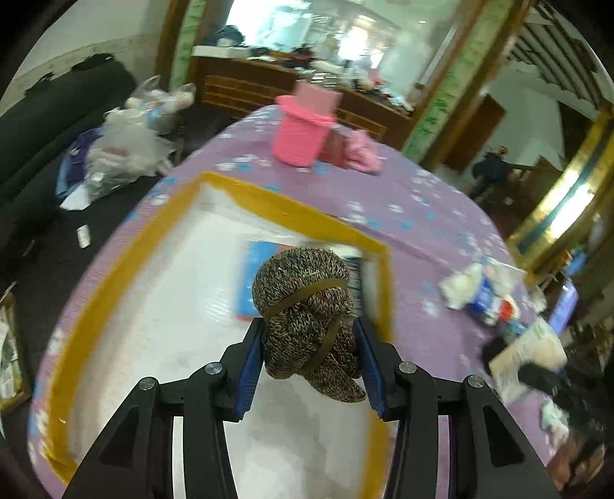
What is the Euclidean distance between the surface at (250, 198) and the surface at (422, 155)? Around 1439 millimetres.
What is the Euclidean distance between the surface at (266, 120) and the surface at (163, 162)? Around 539 millimetres.
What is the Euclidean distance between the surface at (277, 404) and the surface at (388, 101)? Around 1331 millimetres.
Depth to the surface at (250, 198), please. Around 266 millimetres.
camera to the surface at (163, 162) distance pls Around 745 millimetres.
